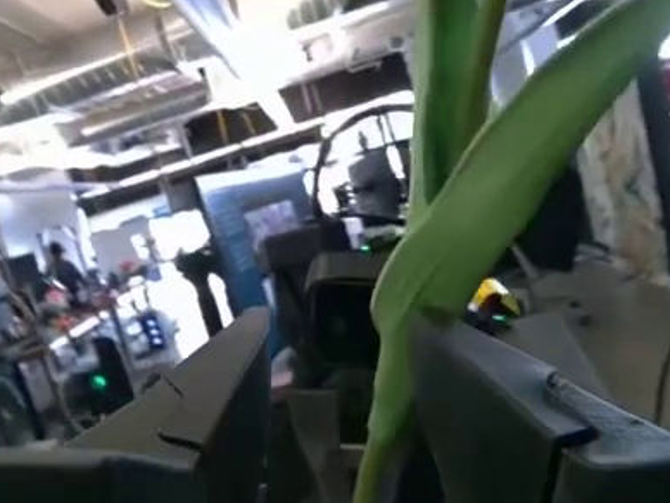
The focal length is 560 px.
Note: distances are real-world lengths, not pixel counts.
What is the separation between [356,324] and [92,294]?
5.190 m

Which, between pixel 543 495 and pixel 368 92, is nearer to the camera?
pixel 543 495

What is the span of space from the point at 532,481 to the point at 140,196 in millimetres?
5557

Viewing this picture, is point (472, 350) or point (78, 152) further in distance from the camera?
point (78, 152)

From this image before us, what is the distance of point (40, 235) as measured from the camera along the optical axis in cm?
494.7

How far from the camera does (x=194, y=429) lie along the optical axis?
0.199 feet

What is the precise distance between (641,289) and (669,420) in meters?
1.779

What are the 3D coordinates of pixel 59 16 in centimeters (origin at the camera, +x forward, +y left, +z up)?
(377.8, 195.3, 166.6)

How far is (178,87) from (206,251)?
4.270m

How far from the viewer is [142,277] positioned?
5153mm

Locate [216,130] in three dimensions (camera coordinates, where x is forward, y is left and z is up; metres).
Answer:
(5.347, 1.156, 1.173)

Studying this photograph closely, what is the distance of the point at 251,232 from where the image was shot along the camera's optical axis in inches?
46.66

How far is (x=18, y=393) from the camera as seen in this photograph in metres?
3.985

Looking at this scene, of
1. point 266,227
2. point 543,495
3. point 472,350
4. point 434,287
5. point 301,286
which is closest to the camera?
point 543,495

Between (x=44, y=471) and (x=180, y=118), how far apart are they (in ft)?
18.205

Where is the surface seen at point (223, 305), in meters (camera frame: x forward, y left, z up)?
(1.202, 0.244, -0.116)

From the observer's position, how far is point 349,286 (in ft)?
0.887

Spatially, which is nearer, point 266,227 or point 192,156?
point 266,227

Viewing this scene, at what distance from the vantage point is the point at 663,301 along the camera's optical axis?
3.902m

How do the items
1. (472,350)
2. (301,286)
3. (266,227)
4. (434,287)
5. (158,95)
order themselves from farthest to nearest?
(158,95), (266,227), (301,286), (434,287), (472,350)

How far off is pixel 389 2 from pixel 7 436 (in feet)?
13.736

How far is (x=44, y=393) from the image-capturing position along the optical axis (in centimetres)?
411.3

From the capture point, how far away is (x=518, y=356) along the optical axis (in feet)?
0.275
